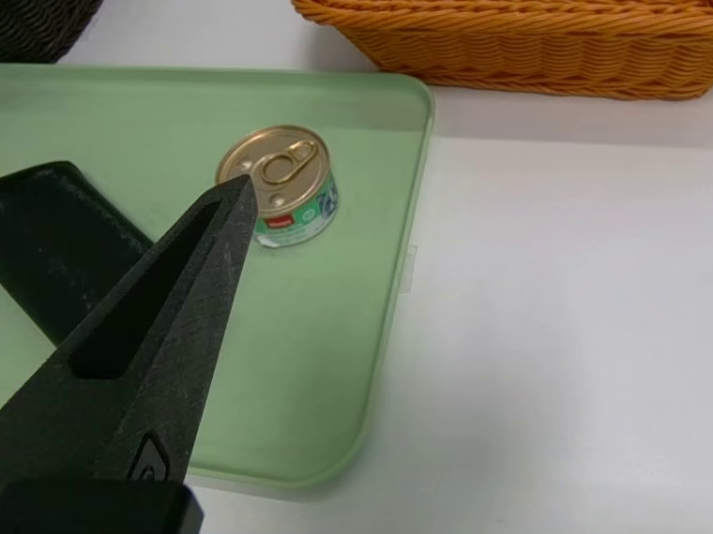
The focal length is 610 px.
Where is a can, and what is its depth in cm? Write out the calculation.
Location: (280, 154)
Edges: (251, 133), (317, 233)
Apparent span = sqrt((317 - 251)^2 + (233 - 133)^2) = 120 px
True span ≈ 7.3 cm
Distance = focal length * true span / apparent span = 610 * 7.3 / 120 = 37.1 cm
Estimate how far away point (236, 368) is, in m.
0.32
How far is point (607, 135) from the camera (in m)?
0.38
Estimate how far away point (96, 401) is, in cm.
6.8
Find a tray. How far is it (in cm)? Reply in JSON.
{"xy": [147, 124], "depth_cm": 43.1}
